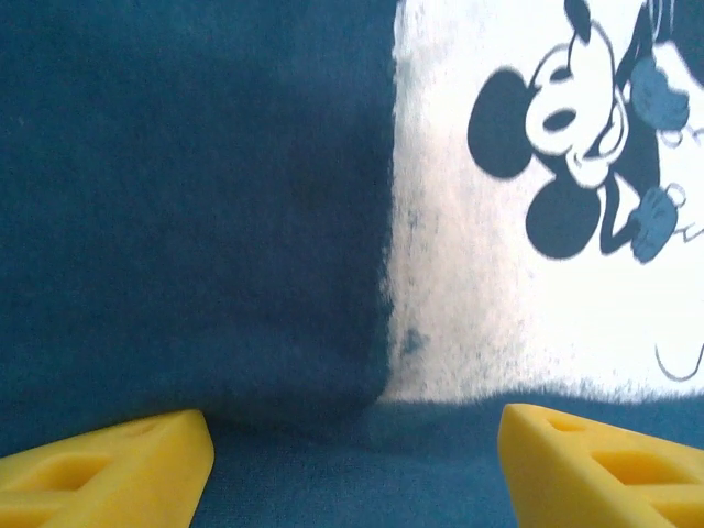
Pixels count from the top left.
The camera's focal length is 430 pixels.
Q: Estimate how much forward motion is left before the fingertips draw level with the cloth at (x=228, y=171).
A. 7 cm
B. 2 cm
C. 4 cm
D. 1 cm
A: B
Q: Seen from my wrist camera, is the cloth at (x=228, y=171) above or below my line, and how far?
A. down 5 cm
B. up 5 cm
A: B
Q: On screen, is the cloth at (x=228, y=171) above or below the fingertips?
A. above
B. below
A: A
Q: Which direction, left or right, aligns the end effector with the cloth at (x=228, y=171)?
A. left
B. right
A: A
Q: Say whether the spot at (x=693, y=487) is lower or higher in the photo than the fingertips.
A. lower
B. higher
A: A
